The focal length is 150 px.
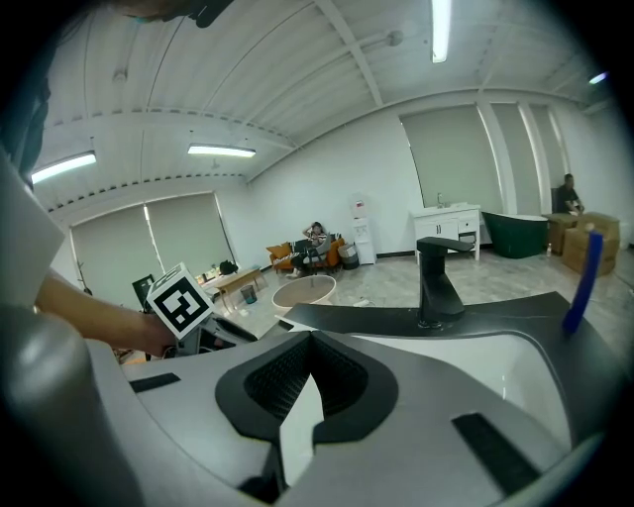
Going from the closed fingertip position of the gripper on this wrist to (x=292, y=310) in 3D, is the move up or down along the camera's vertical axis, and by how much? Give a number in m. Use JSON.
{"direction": "down", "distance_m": 0.116}

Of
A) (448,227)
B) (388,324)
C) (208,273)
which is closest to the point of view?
(388,324)

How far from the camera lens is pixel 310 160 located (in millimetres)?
2765

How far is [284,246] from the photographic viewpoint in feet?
11.80

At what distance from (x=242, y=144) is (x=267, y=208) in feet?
5.64

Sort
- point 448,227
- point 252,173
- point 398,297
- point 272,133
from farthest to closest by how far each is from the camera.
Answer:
point 252,173, point 272,133, point 448,227, point 398,297

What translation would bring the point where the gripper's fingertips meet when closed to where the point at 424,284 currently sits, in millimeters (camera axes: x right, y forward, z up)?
(195, 113, 8)

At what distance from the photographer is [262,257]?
13.720ft

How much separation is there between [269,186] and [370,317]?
3.89m

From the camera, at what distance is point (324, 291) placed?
1.55 meters

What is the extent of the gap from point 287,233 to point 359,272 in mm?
2087

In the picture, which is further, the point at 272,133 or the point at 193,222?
the point at 193,222

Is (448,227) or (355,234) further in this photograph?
(355,234)

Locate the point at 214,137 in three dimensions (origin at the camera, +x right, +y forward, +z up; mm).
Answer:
(-1571, 1723, 1914)

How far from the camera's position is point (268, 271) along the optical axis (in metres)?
3.90

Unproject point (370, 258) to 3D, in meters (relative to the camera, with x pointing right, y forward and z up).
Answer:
(1.012, 2.564, -0.016)

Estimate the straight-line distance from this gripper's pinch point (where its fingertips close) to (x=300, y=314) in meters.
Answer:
0.35

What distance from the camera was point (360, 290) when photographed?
1874 millimetres

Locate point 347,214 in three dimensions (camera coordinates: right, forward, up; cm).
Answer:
(64.4, 280.2, 84.7)

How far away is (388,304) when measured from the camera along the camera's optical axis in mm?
1442

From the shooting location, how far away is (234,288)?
2436 millimetres

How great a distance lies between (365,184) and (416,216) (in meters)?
1.09

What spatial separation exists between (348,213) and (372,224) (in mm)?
517

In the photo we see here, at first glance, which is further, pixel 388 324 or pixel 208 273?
pixel 208 273

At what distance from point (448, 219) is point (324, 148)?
2481 mm

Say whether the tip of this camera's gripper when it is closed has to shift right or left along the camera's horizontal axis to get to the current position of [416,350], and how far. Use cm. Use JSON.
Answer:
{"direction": "right", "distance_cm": 19.8}

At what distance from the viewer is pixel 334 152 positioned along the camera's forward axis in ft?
8.14
